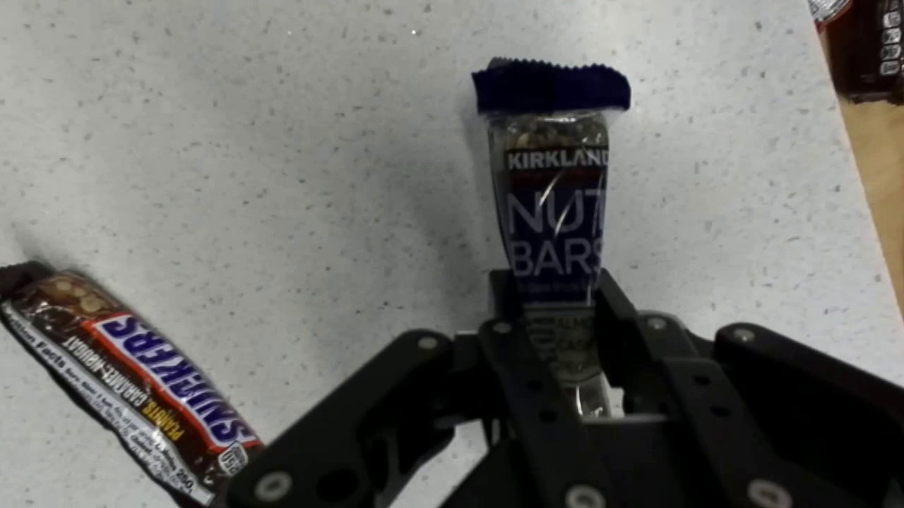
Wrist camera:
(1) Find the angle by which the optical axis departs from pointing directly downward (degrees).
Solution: approx. 14 degrees
